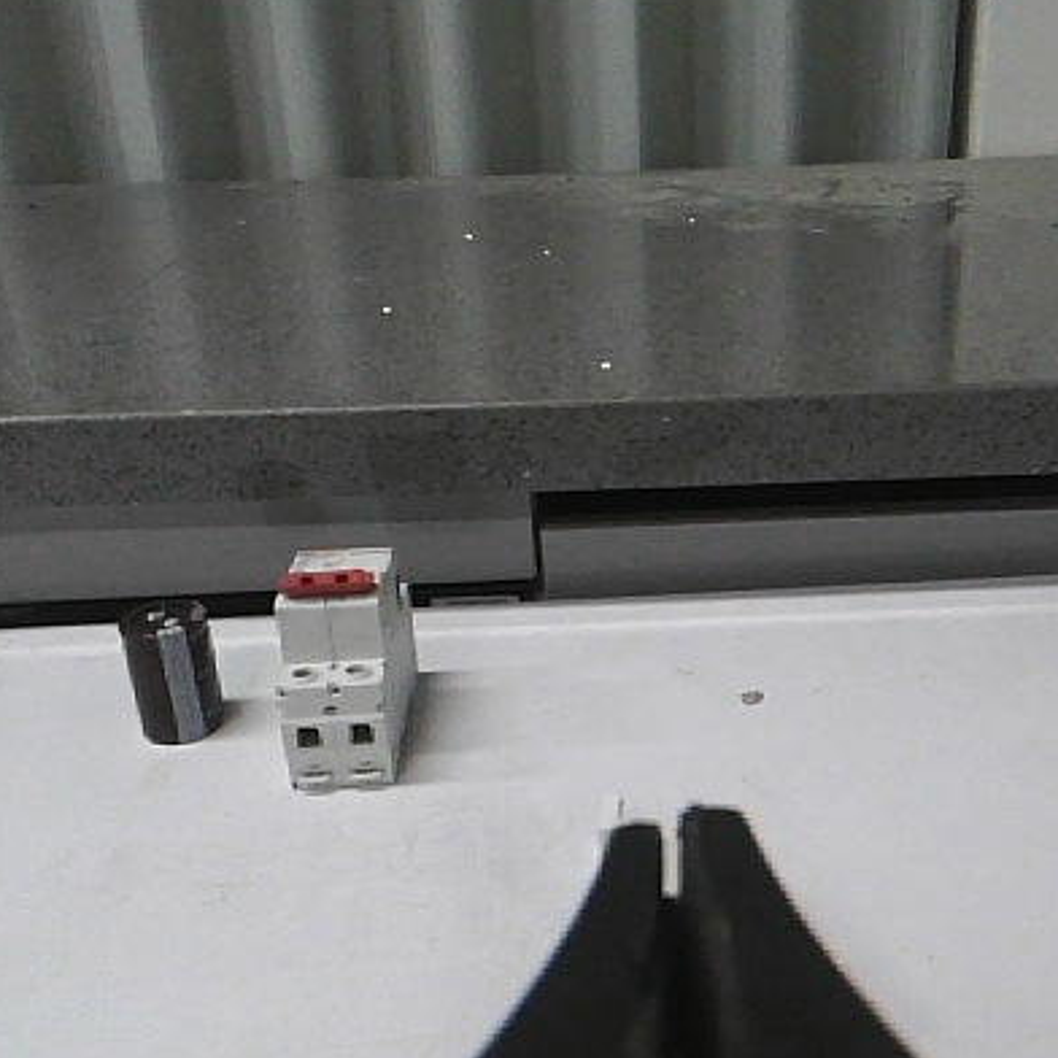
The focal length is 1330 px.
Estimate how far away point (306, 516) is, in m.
0.568
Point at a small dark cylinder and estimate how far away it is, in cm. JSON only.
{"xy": [171, 654], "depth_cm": 47.5}
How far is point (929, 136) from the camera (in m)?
1.128
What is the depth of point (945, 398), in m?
0.550
